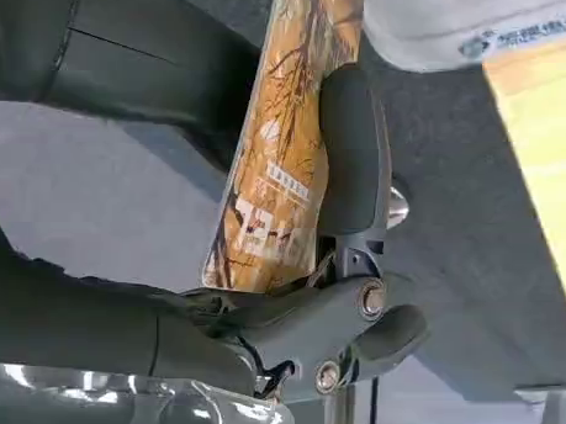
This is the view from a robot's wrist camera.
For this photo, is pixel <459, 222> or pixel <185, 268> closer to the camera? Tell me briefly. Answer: Pixel <459, 222>.
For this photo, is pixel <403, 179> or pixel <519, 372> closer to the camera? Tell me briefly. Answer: Pixel <403, 179>.
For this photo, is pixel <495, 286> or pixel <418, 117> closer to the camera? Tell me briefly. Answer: Pixel <418, 117>.
